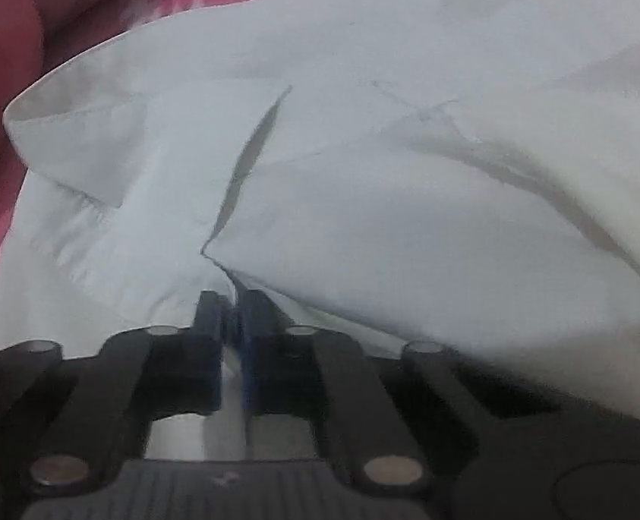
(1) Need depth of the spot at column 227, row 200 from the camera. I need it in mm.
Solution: 149 mm
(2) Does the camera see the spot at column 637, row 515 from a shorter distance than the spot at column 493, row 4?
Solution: Yes
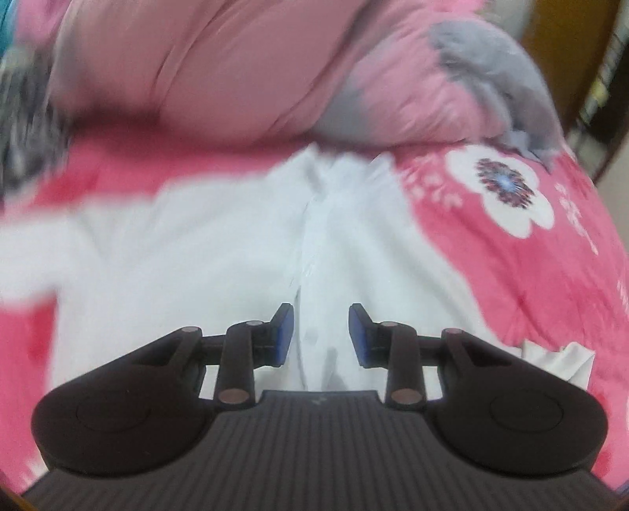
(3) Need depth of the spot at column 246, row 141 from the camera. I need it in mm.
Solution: 373 mm
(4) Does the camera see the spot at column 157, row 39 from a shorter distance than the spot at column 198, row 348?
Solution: No
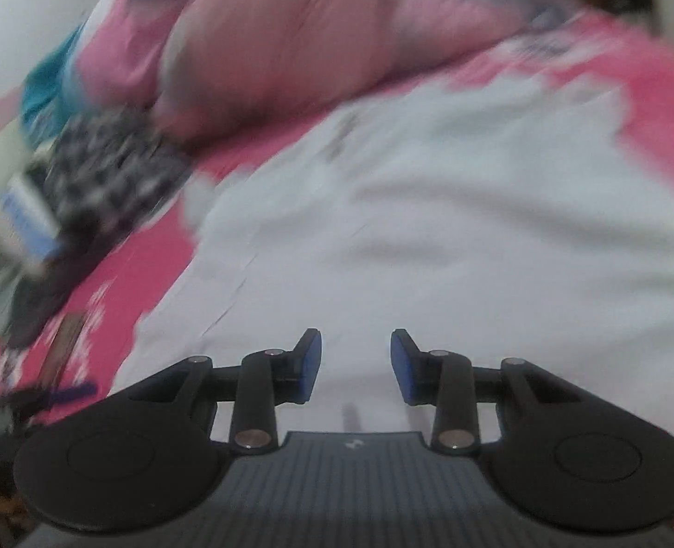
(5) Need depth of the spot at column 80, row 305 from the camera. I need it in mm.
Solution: 445 mm
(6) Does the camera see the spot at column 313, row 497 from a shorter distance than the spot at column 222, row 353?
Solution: Yes
